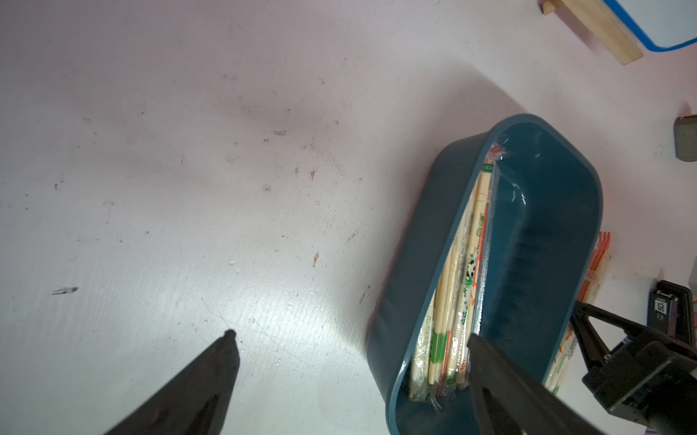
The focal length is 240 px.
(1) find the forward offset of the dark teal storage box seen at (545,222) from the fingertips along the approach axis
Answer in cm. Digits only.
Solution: 16.1
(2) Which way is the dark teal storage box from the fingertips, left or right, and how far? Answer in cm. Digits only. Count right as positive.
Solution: 20.6
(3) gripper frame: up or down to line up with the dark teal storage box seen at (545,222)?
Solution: down
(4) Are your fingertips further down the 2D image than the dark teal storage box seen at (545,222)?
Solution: yes
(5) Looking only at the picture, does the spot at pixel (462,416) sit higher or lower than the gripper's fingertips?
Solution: lower
